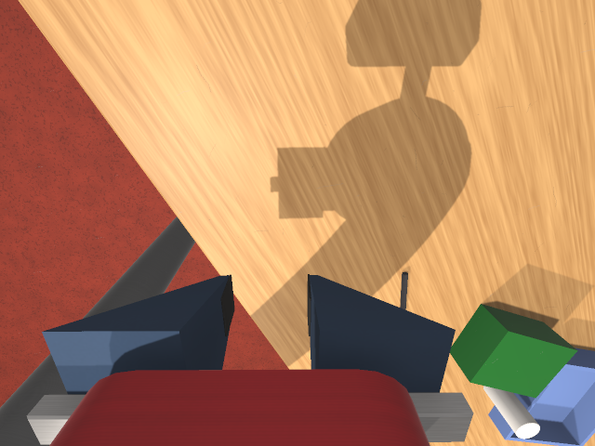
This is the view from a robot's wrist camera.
How much do the fingers need to go left or right to get in line with the driver bit? For the driver bit: 9.6 cm to the right.
vertical distance from gripper axis to the tray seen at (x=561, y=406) (gripper frame)? Move 21.9 cm down.
Robot self-check: advance 5.7 cm in gripper direction; still short of the tray? True or false? True.
whats the distance gripper tips -> the cylinder 27.8 cm, roughly.
